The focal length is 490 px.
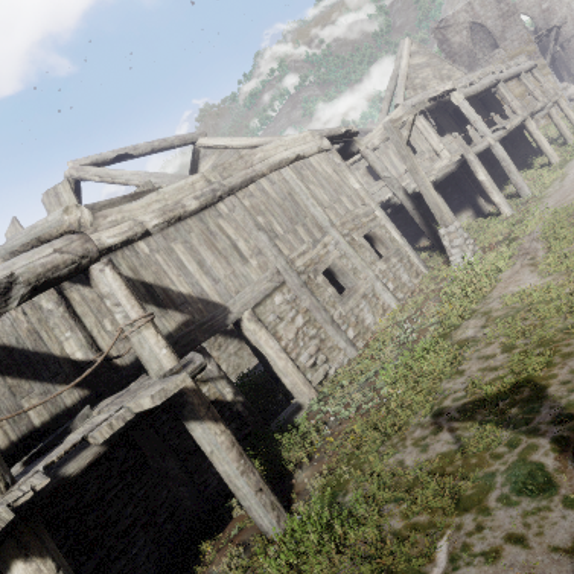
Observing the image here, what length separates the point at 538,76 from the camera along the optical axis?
82.7 feet

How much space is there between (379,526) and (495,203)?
14.0 m

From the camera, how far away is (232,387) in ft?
32.9

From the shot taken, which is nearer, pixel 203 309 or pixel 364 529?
pixel 364 529

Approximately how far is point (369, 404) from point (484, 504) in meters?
4.09

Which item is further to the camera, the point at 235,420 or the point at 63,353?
the point at 235,420

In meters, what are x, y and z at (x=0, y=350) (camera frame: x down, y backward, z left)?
(0.90, -8.11, 4.30)

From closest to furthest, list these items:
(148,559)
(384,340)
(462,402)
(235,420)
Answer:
(462,402), (148,559), (235,420), (384,340)

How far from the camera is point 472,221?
63.5ft

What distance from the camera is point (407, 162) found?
1364cm

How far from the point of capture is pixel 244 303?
11.0 metres

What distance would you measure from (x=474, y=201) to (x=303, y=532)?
16983 mm

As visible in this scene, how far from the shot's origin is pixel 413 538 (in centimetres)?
515

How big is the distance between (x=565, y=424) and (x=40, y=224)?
7309mm

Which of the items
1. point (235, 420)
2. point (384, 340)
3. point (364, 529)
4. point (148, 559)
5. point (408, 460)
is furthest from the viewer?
point (384, 340)

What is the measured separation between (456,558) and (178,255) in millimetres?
7776

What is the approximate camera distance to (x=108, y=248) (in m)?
9.71

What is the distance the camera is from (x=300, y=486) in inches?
315

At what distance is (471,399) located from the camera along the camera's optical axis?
6.82m

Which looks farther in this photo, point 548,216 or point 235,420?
point 548,216

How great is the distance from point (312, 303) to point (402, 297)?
3.60 m

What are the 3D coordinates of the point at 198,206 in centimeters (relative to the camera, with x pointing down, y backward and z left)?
(-191, -1131, 198)

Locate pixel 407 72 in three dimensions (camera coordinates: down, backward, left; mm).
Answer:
(-10021, -21186, -5602)
